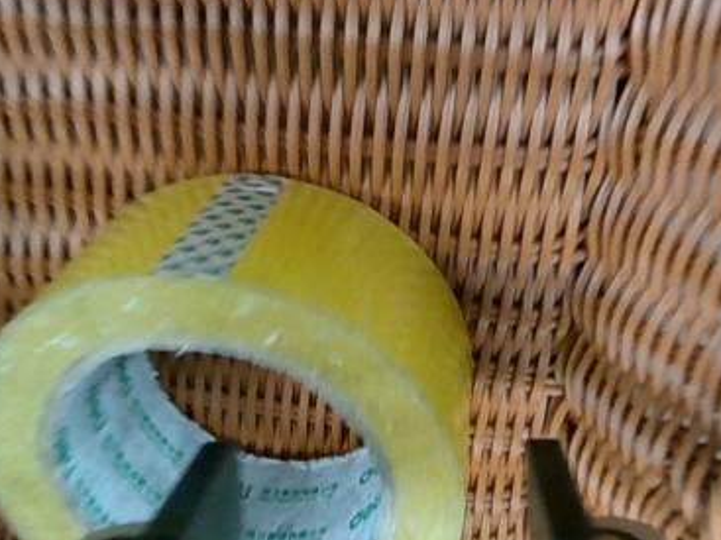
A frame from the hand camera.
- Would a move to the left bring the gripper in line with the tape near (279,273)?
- yes
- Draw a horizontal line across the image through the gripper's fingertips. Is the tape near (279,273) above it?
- yes
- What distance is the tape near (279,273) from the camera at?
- roughly 15.1 cm
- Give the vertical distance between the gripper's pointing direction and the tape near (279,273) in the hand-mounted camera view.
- 4.6 cm up
